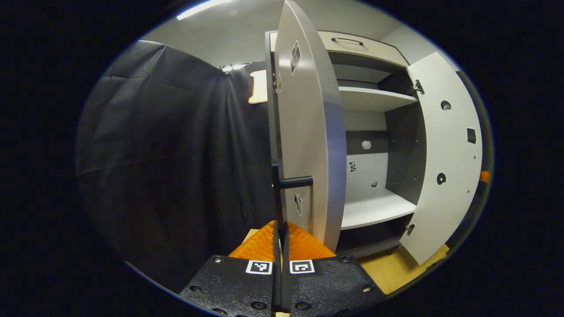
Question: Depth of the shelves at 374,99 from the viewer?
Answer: about 35.3 centimetres

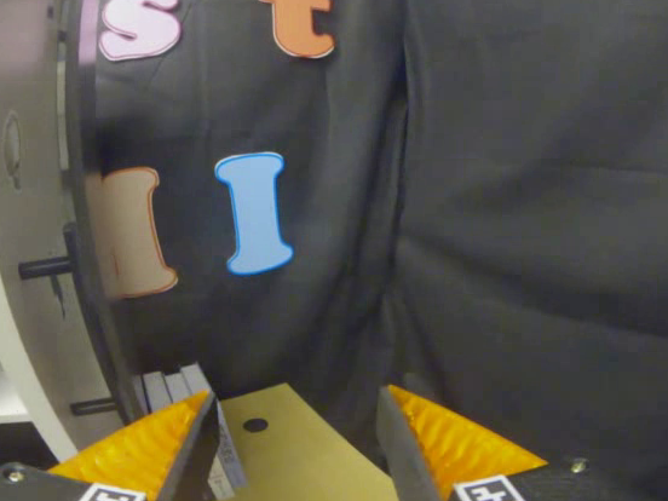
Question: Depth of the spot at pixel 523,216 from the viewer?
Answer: about 50.0 centimetres

